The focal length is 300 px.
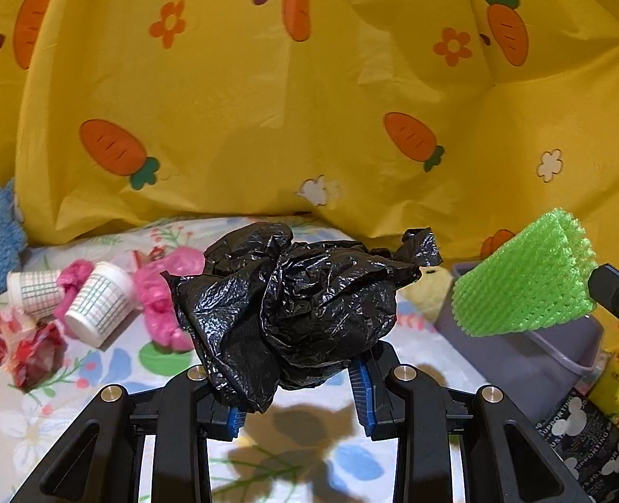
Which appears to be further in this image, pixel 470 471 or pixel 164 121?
pixel 164 121

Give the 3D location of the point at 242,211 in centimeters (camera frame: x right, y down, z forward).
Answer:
(-11.5, -6.9, 49.9)

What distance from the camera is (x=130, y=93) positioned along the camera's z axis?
35.9cm

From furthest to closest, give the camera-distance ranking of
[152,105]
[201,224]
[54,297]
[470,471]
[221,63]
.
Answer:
[201,224] → [152,105] → [221,63] → [54,297] → [470,471]

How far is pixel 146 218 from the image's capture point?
47.5cm

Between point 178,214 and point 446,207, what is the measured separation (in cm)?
56.8

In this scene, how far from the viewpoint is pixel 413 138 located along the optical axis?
54.1cm

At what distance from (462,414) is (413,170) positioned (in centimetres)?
59.1

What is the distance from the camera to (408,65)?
18.23 inches

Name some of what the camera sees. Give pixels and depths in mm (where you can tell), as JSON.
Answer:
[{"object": "red-and-white wrapper", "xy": [29, 348]}, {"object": "bin", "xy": [544, 358], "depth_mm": 214}, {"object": "crumpled black plastic bag", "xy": [296, 300], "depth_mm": 86}]

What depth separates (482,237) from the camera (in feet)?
1.865

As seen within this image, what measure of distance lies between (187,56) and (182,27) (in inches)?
2.03

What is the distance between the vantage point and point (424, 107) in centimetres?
50.7

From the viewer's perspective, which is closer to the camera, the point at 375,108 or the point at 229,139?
the point at 229,139

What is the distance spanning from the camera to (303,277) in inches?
3.55

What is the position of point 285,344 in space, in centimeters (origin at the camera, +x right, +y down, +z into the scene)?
(-0.7, 2.6, 8.0)

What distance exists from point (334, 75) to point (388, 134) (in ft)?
0.536

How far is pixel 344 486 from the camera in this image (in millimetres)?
176
